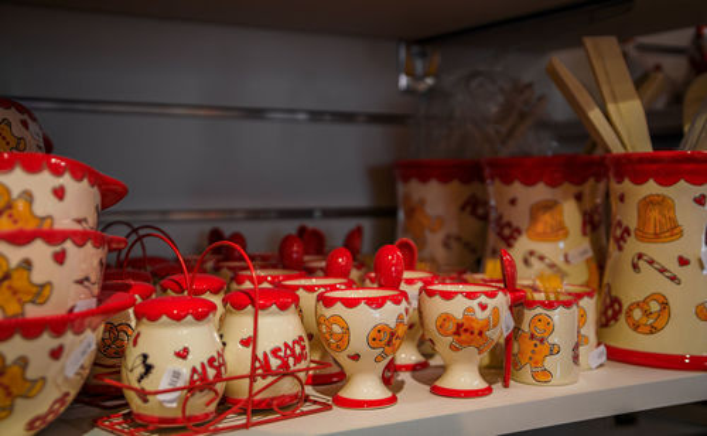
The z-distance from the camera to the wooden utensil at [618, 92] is 97.8 cm.
